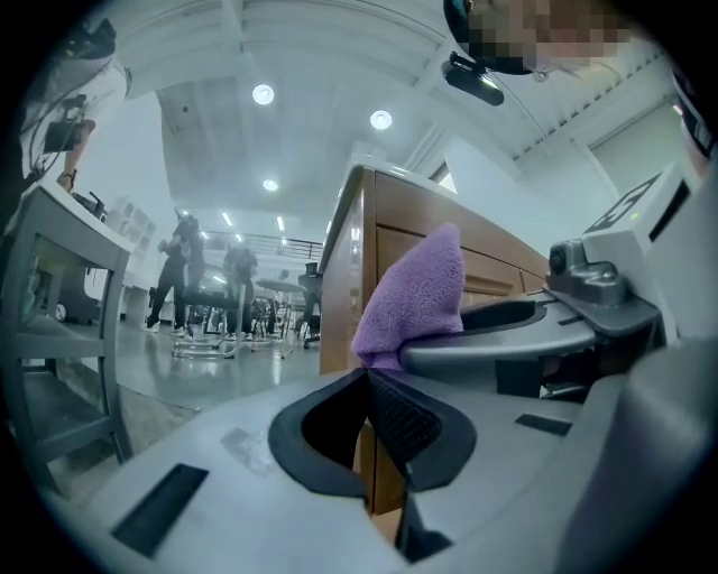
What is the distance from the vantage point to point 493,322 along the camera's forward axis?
0.113 meters

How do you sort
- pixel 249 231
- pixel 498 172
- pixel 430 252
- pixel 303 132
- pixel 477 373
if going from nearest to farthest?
pixel 477 373, pixel 430 252, pixel 498 172, pixel 303 132, pixel 249 231

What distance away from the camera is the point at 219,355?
0.968 m

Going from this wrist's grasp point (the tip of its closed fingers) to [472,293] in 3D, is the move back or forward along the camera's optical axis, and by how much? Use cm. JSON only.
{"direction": "forward", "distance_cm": 7.8}

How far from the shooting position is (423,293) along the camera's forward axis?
0.092 m

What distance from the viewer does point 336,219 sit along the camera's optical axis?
0.250 meters

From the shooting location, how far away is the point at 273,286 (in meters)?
1.764

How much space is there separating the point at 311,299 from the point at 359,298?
2008mm

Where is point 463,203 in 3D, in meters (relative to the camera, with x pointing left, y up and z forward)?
(-0.154, 0.127, 0.222)

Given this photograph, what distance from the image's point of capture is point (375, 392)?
9.5 centimetres

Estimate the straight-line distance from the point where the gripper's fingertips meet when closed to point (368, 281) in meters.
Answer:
0.062

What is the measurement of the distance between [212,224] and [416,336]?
25.297 ft

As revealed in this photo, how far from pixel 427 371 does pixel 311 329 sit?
2.209 metres

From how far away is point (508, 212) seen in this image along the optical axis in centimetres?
199.6

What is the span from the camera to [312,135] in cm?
336.9

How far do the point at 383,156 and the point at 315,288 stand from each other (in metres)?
4.337

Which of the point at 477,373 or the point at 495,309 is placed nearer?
the point at 477,373

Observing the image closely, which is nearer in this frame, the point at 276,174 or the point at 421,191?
the point at 421,191

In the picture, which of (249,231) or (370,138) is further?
(249,231)

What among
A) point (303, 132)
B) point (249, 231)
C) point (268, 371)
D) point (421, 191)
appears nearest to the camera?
point (421, 191)

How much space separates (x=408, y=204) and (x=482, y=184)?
3.501 m

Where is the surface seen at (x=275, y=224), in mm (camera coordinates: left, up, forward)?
(3214, 2234, 5583)

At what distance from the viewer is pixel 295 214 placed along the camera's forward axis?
5751mm

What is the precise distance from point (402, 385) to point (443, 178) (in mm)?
5107

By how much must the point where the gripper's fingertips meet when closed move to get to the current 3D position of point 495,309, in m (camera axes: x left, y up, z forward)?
(-0.096, 0.034, 0.003)

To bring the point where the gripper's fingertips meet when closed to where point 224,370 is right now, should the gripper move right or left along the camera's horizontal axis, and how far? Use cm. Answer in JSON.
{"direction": "left", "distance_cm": 81.7}

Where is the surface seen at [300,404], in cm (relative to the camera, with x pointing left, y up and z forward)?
(2.7, -5.2, 6.2)
